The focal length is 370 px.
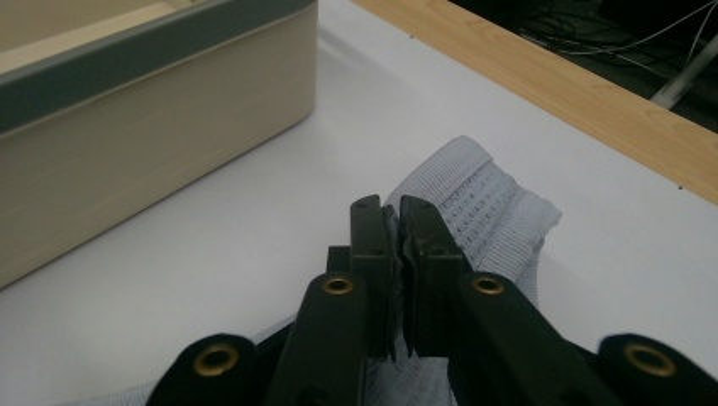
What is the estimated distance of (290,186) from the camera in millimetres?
200

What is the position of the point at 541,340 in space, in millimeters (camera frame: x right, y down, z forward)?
(28, 21, 55)

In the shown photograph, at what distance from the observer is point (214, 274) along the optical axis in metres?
0.170

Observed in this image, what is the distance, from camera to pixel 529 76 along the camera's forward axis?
11.52 inches

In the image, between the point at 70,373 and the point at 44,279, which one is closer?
the point at 70,373

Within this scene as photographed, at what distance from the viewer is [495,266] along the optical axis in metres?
0.133

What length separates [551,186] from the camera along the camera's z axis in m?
0.206

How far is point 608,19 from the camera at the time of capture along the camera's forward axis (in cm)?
157.7

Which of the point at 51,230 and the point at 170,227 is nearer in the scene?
the point at 51,230

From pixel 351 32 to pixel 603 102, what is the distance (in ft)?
0.658

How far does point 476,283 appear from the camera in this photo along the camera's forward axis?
71 millimetres

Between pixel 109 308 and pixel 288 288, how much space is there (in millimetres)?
78

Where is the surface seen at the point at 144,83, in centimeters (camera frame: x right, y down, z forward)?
(-8.0, -4.5, 13.7)

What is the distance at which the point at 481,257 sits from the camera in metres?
0.137

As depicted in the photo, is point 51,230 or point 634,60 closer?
point 51,230

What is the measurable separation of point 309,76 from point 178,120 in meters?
0.073

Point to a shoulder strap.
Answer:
(483, 203)

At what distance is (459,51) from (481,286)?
0.923 ft
